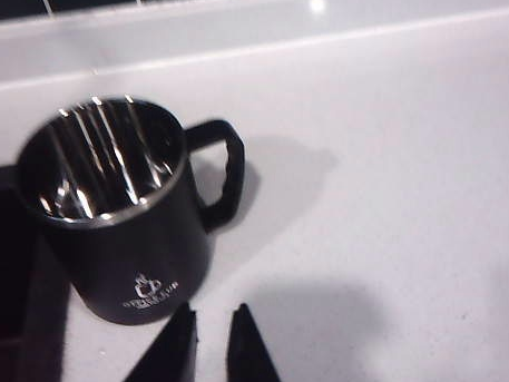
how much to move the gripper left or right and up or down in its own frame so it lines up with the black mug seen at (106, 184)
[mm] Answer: 90mm left; 107mm down
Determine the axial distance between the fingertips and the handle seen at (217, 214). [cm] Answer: 18.3cm
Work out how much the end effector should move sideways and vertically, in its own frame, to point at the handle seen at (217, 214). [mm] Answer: 25mm left; 135mm down
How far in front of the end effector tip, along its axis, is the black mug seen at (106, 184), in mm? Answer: 177mm
